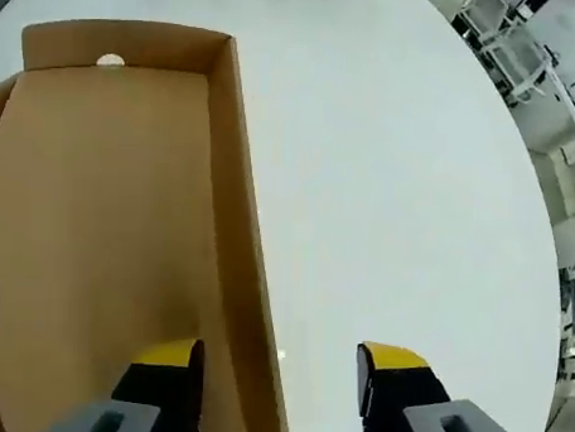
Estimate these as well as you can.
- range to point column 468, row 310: 23.1 centimeters
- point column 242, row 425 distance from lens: 11.7 centimeters
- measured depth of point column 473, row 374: 21.3 centimeters
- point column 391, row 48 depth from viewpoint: 32.5 centimeters
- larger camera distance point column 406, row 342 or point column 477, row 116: point column 477, row 116
